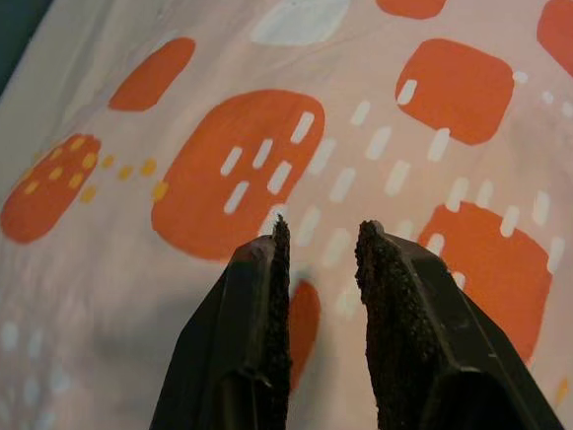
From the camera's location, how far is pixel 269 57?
0.21 metres

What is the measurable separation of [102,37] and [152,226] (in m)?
0.46

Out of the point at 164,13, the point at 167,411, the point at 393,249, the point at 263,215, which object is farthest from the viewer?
the point at 164,13

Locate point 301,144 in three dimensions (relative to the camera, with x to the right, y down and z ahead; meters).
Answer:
(0.007, -0.032, 0.184)

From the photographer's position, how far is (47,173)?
0.23 meters

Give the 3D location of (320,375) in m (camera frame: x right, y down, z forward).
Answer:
(0.013, 0.060, 0.153)

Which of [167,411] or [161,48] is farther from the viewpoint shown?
[161,48]

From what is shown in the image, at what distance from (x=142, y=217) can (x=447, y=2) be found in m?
0.19

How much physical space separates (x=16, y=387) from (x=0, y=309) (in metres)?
0.04

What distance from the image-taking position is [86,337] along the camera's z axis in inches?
7.16

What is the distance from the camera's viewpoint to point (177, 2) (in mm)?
292

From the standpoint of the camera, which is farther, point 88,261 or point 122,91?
point 122,91

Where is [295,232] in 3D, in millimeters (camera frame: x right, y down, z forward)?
(4, 7, 170)

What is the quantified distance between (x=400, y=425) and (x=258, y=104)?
0.16 m

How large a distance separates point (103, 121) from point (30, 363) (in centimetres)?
13.1

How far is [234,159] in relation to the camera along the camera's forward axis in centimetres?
18.9

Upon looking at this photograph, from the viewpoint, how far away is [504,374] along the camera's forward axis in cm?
6.1

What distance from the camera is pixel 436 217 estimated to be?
16.9 cm

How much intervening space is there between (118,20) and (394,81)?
0.49m

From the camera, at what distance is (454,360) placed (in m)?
0.06

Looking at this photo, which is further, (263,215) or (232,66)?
(232,66)

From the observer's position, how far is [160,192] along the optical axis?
0.19m

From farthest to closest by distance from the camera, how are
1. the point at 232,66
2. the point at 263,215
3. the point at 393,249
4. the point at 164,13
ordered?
the point at 164,13
the point at 232,66
the point at 263,215
the point at 393,249
